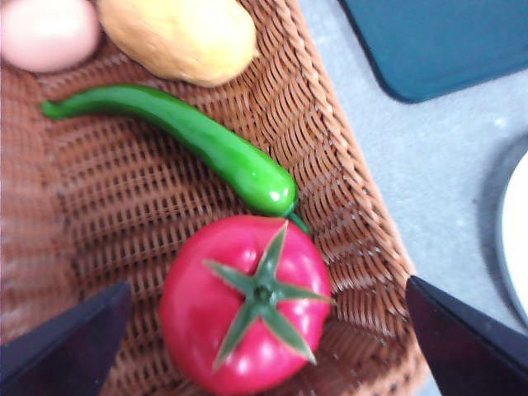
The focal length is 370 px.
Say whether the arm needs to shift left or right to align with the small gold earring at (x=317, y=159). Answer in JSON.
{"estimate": null}

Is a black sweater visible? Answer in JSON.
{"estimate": false}

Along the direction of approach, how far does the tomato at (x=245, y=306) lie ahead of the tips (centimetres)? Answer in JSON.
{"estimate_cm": 2.3}

